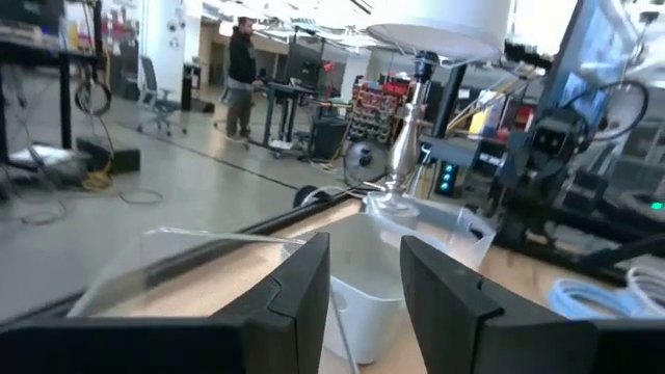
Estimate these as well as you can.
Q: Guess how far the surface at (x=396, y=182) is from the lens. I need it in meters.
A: 0.680 m
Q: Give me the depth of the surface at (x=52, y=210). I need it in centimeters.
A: 228.0 cm
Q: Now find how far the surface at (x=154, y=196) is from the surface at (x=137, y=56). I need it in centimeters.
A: 309.0 cm
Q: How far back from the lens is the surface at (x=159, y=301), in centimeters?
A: 34.1 cm
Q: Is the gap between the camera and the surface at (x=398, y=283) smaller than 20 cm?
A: no
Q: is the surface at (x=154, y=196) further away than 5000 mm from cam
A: no
